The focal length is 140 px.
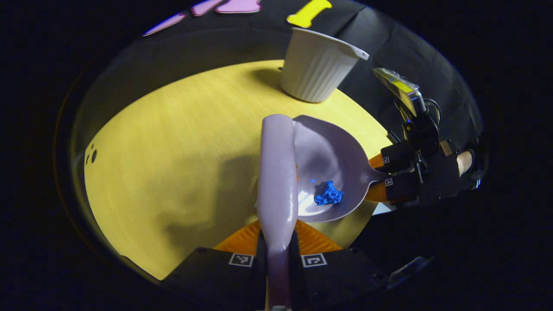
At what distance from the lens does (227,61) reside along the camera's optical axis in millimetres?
354

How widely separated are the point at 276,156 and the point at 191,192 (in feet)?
0.560

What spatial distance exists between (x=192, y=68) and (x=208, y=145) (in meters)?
0.345

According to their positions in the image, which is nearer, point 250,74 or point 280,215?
point 280,215

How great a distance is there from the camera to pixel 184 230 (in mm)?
163

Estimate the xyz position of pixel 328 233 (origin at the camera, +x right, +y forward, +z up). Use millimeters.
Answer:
(98, 207, -158)

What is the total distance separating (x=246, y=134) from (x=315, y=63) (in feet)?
0.775

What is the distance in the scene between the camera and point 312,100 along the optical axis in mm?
341

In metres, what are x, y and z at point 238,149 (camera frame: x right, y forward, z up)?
(-0.070, 0.248, 0.020)

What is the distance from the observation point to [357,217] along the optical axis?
0.749 ft

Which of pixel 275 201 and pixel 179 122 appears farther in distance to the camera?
pixel 179 122

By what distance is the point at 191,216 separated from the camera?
177 mm

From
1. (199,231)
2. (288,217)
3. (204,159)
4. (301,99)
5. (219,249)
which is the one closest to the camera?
(219,249)

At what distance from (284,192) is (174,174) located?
8.14 inches

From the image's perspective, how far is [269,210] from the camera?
0.105 meters

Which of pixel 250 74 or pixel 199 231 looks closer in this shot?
pixel 199 231

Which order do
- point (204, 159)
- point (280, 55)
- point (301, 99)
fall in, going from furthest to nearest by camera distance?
point (280, 55), point (301, 99), point (204, 159)

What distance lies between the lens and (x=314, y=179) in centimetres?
23.0

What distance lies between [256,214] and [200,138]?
0.192 metres

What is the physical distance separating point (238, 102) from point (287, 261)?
1.158 ft

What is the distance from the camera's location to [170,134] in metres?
0.229

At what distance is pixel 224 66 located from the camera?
1.235 ft

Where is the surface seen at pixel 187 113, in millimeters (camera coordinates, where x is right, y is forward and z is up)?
(-209, 263, 122)
